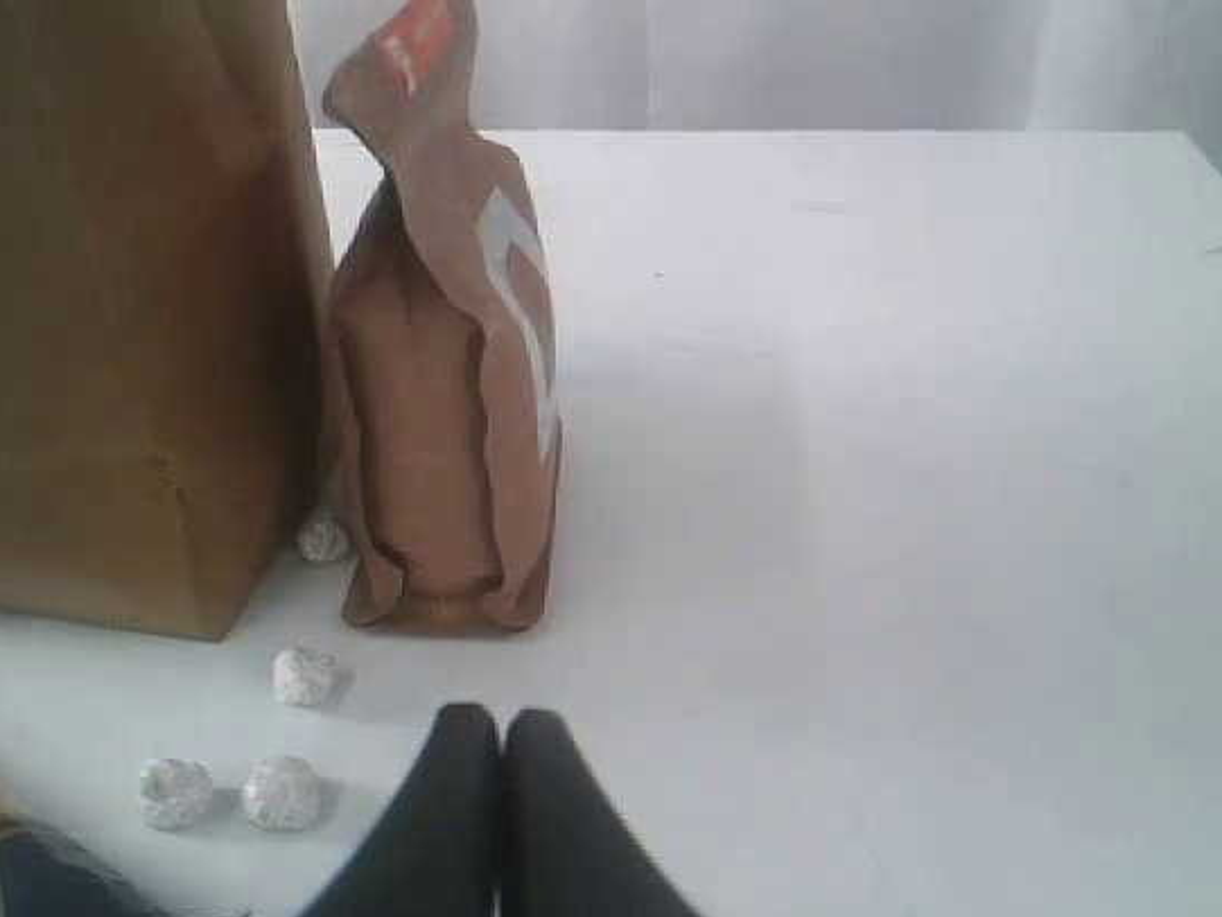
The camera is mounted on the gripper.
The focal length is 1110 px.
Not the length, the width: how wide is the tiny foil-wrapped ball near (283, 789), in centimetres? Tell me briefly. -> The tiny foil-wrapped ball near (283, 789): about 2.2 cm.
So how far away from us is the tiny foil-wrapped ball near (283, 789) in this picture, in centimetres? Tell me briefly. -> Close to 30.9 cm.
